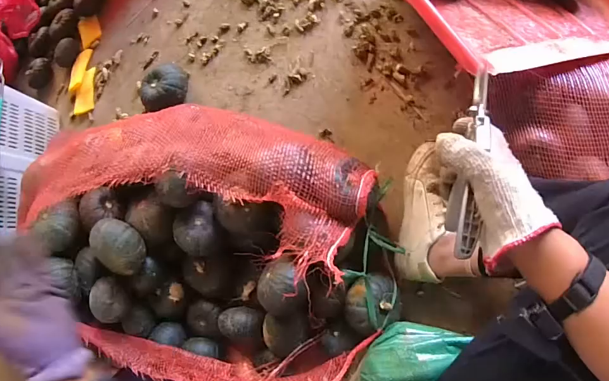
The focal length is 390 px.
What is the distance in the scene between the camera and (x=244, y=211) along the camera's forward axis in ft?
1.965

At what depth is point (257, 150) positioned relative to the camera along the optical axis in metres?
0.570

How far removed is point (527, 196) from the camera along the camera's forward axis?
0.983ft

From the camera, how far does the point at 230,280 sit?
698 millimetres

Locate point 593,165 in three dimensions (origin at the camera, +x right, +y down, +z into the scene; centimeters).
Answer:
(38.9, -4.3, 42.3)

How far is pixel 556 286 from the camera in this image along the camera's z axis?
0.910 ft

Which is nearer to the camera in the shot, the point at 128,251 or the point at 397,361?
the point at 397,361

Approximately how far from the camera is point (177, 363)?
630mm

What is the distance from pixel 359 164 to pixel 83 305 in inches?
21.99

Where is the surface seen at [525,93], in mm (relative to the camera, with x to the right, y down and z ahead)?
(304, -143, 471)

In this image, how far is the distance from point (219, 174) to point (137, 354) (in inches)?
15.17

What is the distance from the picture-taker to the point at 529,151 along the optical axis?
475 mm

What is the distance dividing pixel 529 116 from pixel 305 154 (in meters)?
0.325

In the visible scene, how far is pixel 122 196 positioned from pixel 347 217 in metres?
0.443

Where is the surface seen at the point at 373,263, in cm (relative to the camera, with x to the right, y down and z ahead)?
(11.2, 11.9, 62.3)

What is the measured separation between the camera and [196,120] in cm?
65.0

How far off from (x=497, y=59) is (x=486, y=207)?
26.5 centimetres

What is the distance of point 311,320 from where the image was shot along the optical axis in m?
0.637

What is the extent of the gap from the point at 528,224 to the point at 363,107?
1.535 feet
